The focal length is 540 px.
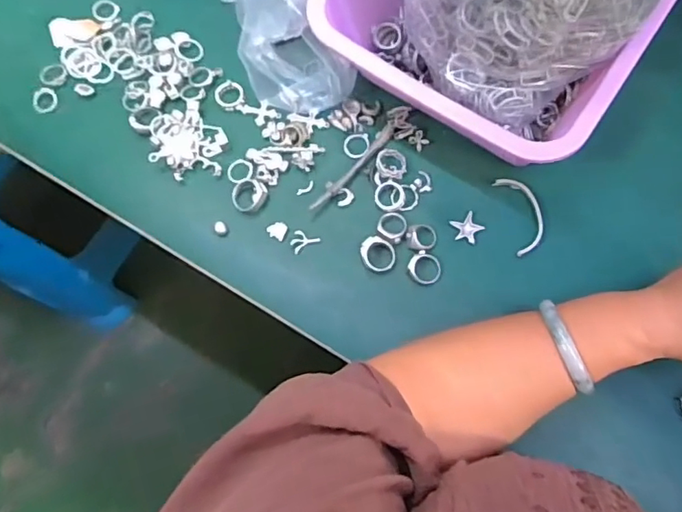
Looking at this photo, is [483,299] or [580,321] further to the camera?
[483,299]

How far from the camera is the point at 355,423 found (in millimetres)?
273

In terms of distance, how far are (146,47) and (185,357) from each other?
2.643 ft

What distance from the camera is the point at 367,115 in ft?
1.495

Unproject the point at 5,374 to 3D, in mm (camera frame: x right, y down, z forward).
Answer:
(-660, 243, 1194)

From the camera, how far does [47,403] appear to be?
46.62 inches

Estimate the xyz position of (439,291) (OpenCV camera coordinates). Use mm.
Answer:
(77, 27, 405)

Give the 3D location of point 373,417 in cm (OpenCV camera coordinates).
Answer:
(1.8, 8.4, 27.6)

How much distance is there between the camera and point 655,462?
1.194 feet

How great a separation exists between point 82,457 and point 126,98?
0.943 meters

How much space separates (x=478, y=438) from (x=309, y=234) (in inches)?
8.00

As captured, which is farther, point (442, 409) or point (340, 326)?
point (340, 326)

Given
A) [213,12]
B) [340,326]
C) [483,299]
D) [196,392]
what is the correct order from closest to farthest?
[483,299], [340,326], [213,12], [196,392]

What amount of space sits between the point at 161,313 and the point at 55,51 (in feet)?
2.309

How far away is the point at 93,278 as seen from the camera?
1096 mm

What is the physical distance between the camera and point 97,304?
116.0cm

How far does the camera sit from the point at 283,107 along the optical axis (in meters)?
0.464

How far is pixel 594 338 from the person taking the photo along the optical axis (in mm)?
310

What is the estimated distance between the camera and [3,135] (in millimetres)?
490

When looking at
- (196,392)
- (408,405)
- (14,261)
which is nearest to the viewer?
(408,405)

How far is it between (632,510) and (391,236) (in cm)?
24.2

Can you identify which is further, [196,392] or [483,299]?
[196,392]

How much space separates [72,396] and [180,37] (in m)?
0.934
